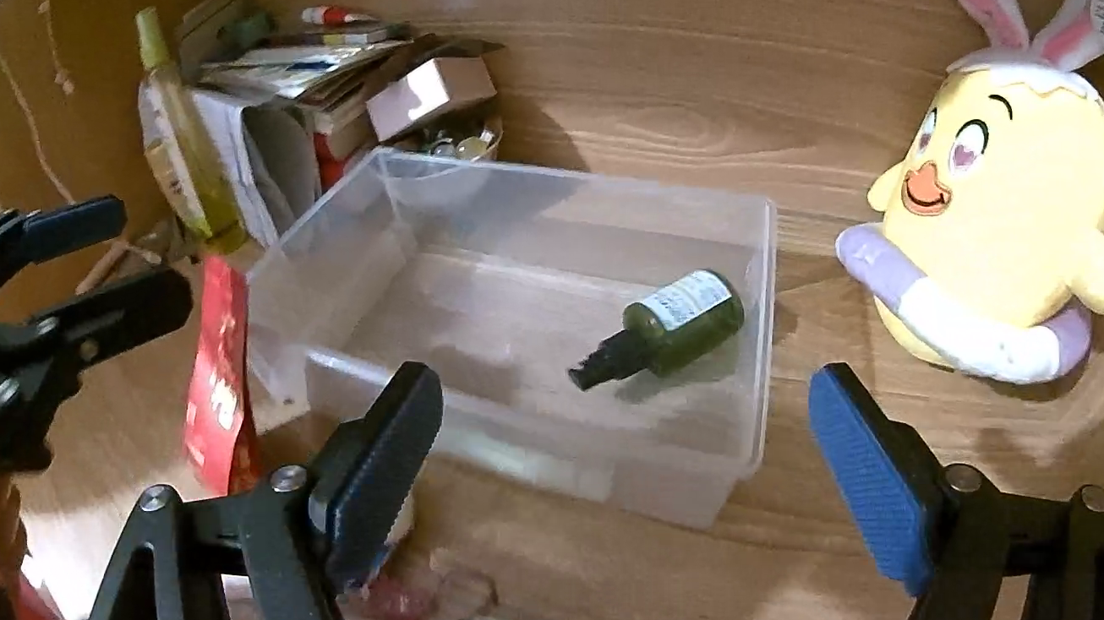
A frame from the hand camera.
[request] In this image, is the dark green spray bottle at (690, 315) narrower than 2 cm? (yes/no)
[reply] no
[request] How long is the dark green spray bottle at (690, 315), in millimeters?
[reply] about 93 mm
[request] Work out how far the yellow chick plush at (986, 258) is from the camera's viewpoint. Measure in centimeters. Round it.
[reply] about 20 cm
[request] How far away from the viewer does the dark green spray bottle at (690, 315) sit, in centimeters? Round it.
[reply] about 25 cm
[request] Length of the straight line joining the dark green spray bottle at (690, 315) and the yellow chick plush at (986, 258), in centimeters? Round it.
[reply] about 15 cm
